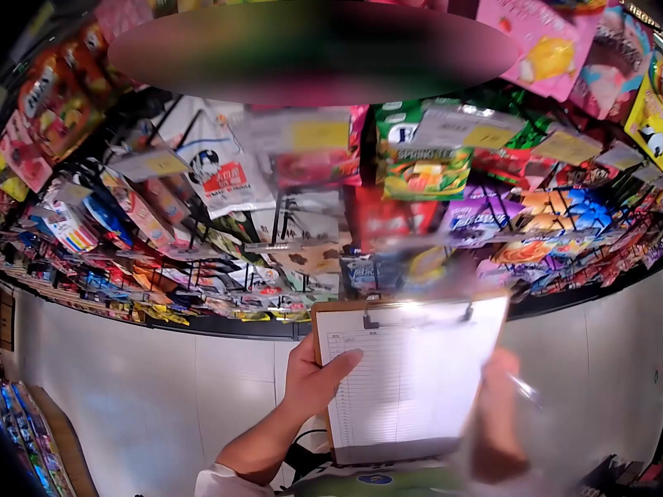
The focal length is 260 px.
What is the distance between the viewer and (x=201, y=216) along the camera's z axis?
18.93 inches

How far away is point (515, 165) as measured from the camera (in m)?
0.265

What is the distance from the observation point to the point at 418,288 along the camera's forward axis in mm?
910

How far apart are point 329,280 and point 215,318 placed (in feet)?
3.444

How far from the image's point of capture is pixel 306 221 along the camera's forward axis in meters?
0.421

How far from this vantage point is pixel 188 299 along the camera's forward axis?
1080 mm

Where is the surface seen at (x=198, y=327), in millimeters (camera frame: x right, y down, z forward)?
(-869, 508, 1443)

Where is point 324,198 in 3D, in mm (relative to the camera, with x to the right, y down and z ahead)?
(-13, -89, 453)

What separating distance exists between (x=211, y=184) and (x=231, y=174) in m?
0.036

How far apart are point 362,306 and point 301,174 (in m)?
0.168

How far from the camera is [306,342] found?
27.2 centimetres

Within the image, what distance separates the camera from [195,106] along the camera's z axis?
236 millimetres

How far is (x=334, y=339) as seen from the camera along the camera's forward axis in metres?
0.263

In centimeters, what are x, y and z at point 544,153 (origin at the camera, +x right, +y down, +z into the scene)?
(19.2, -8.7, 16.0)

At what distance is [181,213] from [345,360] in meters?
0.328

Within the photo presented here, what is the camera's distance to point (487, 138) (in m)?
0.155
